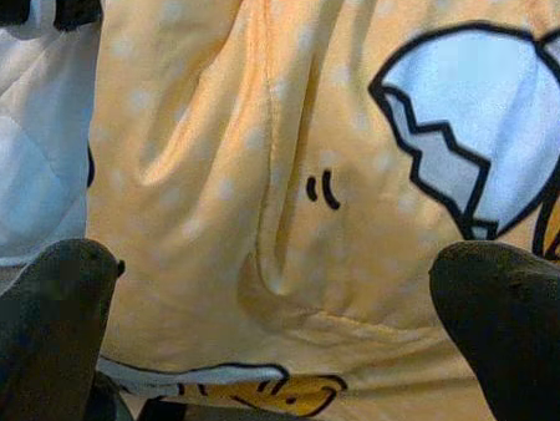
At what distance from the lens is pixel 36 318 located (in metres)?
0.07

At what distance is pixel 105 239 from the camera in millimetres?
274

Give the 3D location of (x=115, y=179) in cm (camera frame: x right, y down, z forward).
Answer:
(-8.7, -1.6, 25.9)

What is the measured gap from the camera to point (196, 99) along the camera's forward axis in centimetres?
25.8

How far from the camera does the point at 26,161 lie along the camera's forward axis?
305 mm

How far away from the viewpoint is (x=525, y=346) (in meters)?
0.08

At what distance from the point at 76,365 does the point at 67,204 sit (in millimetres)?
253

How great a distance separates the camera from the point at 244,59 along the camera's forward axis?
0.854 feet

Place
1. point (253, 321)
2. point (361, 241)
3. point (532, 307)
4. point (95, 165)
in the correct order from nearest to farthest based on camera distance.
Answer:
point (532, 307), point (95, 165), point (361, 241), point (253, 321)

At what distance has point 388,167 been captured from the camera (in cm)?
27.0

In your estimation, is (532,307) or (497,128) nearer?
(532,307)

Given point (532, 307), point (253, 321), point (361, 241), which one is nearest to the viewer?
point (532, 307)

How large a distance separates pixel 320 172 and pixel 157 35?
0.356ft

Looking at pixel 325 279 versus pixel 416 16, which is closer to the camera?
pixel 416 16

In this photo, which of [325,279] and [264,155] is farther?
[325,279]

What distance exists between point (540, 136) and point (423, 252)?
0.272ft

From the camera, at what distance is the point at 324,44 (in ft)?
0.87

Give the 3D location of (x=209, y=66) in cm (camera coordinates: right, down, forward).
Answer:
(-3.7, -7.5, 26.0)

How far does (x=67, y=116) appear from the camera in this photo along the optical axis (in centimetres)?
30.2

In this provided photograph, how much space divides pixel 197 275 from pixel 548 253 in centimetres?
19.5

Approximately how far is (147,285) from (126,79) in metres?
0.12

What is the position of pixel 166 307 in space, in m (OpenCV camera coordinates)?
(-0.071, 0.060, 0.306)

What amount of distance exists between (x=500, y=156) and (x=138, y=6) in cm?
19.5
